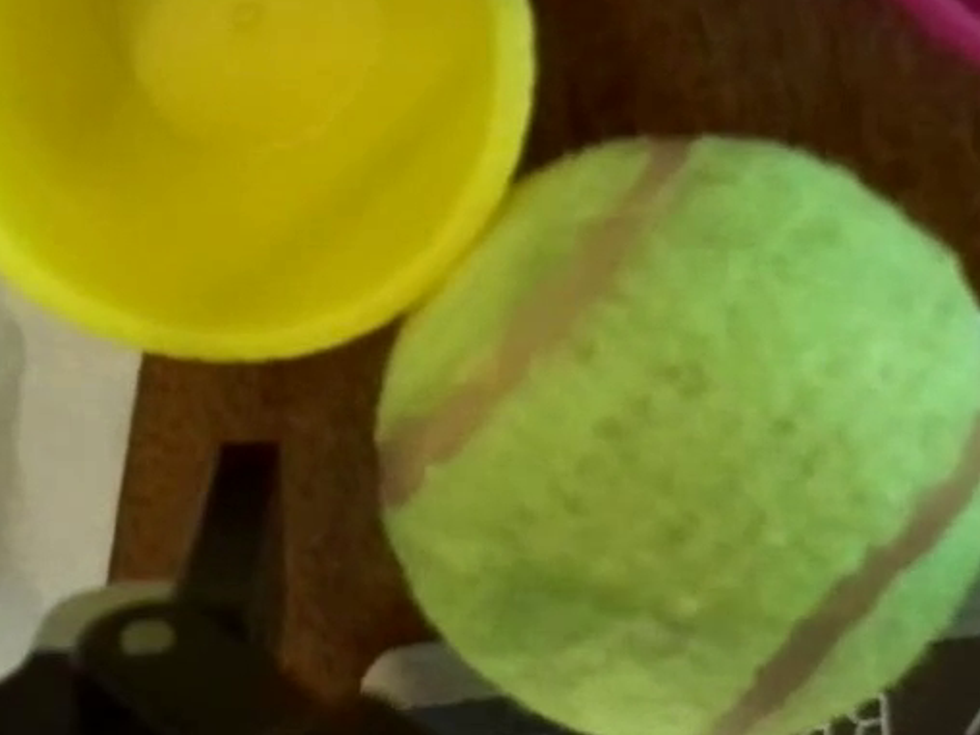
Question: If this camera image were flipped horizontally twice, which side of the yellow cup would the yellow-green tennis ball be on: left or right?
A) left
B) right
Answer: B)

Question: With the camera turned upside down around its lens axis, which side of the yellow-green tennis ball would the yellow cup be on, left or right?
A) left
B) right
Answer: B)

